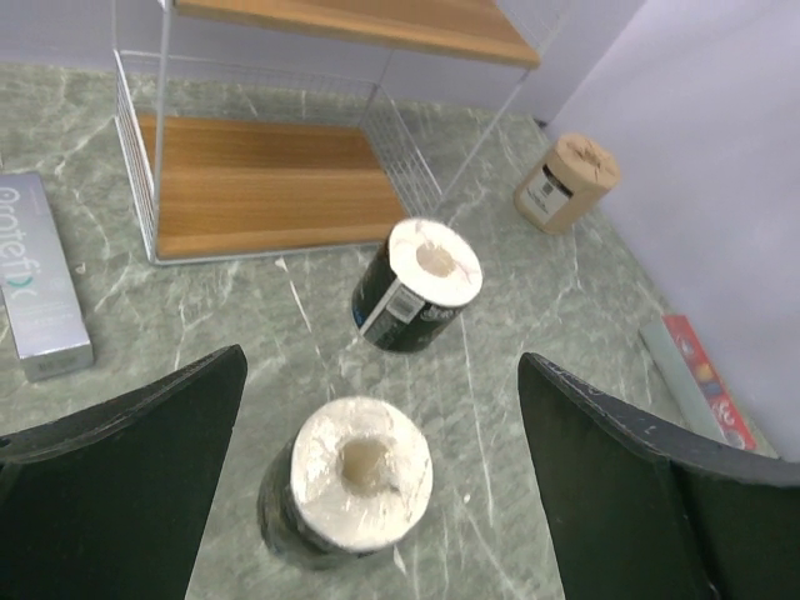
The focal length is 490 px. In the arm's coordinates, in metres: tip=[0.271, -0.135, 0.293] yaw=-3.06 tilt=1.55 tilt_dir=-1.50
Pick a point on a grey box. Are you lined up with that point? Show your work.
Grey box: at (51, 338)
Where the gripper would land, going straight down: (232, 545)
Gap right in the picture ≈ -0.156 m
Gap up in the picture ≈ 0.110 m
Picture right, in the arm's axes = (cos(yaw), sin(yaw)) = (cos(-3.06), sin(-3.06)) = (-0.997, -0.082)
Picture up, in the arm's axes = (-sin(yaw), cos(yaw)) = (0.082, -0.997)
Move = gap right × picture right + gap up × picture up = -0.156 × (-0.997, -0.082) + 0.110 × (0.082, -0.997) = (0.165, -0.097) m
Goal = tip + move = (0.271, -0.135) + (0.165, -0.097) = (0.436, -0.232) m
Distance to move = √(0.165² + (-0.097)²) = 0.191 m
Lined up (within 0.02 m)? 0.191 ≥ 0.02, so no
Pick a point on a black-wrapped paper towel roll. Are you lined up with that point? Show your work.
Black-wrapped paper towel roll: at (345, 490)
Where the gripper would land, going straight down: (232, 545)
Gap right in the picture ≈ 0.050 m
Gap up in the picture ≈ 0.017 m
Picture right, in the arm's axes = (cos(yaw), sin(yaw)) = (cos(-3.06), sin(-3.06)) = (-0.997, -0.082)
Picture up, in the arm's axes = (-sin(yaw), cos(yaw)) = (0.082, -0.997)
Move = gap right × picture right + gap up × picture up = 0.050 × (-0.997, -0.082) + 0.017 × (0.082, -0.997) = (-0.048, -0.021) m
Goal = tip + move = (0.271, -0.135) + (-0.048, -0.021) = (0.223, -0.156) m
Distance to move = √((-0.048)² + (-0.021)²) = 0.052 m
Lined up (within 0.02 m)? 0.052 ≥ 0.02, so no
